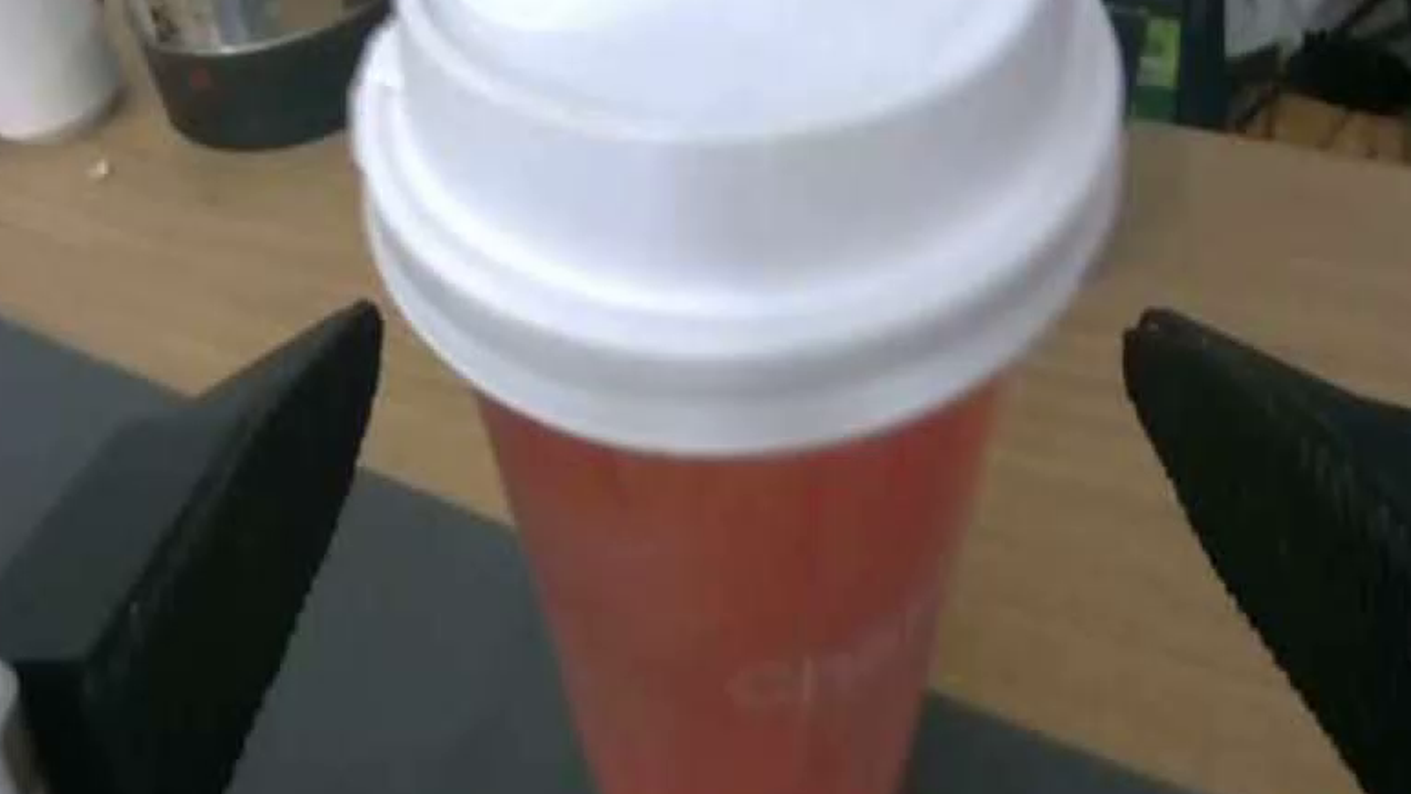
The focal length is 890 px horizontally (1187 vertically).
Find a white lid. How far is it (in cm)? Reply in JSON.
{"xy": [769, 213], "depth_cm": 7.8}
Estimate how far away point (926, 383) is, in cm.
8.1
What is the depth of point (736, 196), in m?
0.078
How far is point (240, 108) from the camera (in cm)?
43.6
